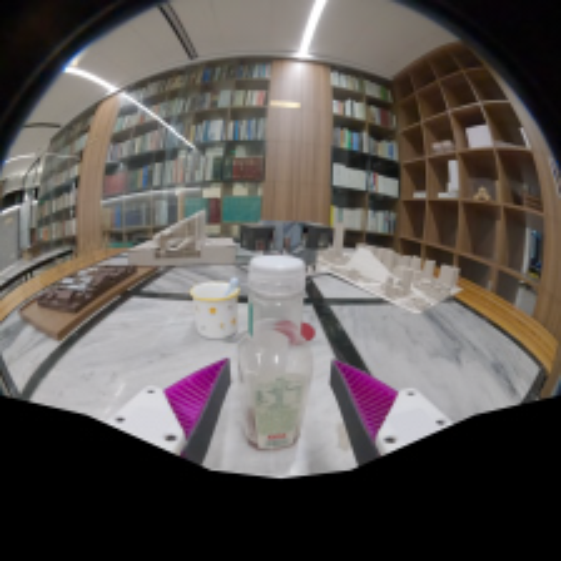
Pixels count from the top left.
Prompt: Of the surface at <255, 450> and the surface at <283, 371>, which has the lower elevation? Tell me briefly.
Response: The one that's lower is the surface at <255, 450>.

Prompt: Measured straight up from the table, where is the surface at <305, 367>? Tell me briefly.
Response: Relative to the table, the height of the surface at <305, 367> is 0.126m.

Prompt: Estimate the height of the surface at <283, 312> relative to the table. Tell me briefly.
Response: Relative to the table, the height of the surface at <283, 312> is 0.171m.

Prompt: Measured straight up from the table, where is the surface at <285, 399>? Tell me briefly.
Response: The surface at <285, 399> is 0.096m above the table.

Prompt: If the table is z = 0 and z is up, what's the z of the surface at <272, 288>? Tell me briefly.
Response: The surface at <272, 288> is 0.189m above the table.

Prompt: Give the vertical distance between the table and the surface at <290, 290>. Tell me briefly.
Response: The surface at <290, 290> is 0.187m above the table.

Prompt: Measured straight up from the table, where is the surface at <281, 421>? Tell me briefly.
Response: The surface at <281, 421> is 0.064m above the table.

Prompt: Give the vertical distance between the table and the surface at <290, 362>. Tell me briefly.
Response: The surface at <290, 362> is 0.132m above the table.

